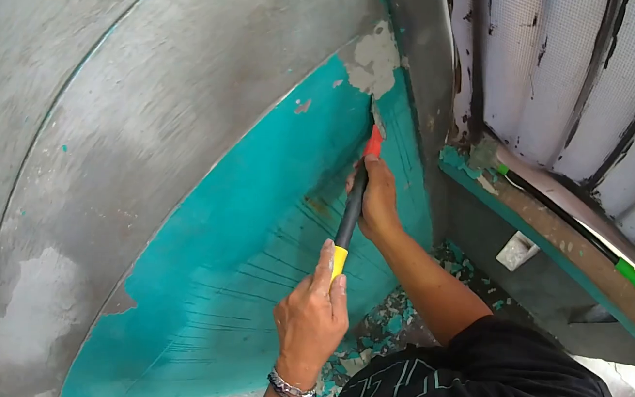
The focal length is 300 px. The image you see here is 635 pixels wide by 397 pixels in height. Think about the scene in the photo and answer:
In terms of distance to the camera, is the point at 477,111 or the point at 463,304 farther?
the point at 477,111

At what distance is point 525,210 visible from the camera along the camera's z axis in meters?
0.534

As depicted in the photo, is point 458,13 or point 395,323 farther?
point 395,323

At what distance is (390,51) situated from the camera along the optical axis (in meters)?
0.405

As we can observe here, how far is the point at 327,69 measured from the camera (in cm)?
36.2

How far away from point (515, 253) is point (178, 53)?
1277mm

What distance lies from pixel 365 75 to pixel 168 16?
292mm

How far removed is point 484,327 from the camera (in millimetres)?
311

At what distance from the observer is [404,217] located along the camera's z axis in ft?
2.813

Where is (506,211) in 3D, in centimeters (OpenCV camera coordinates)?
(42.8, 3.4, 58.2)

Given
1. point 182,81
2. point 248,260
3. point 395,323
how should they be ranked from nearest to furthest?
1. point 182,81
2. point 248,260
3. point 395,323

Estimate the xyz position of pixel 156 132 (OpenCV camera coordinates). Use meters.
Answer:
(-0.172, -0.066, 0.275)

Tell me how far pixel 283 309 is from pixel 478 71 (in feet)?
1.599

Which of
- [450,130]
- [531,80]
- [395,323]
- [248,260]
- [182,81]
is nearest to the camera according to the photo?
[182,81]

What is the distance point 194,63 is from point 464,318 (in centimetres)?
46.0

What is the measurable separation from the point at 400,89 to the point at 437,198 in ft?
1.751

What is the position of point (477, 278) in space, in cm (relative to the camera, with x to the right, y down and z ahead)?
(78.0, 41.0, 129.2)

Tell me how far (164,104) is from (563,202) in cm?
69.5

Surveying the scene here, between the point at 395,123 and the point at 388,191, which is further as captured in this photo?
the point at 395,123

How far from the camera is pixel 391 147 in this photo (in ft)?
1.898

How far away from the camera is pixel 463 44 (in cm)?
41.1

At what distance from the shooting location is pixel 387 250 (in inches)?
15.93

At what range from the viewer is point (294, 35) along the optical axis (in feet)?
0.989
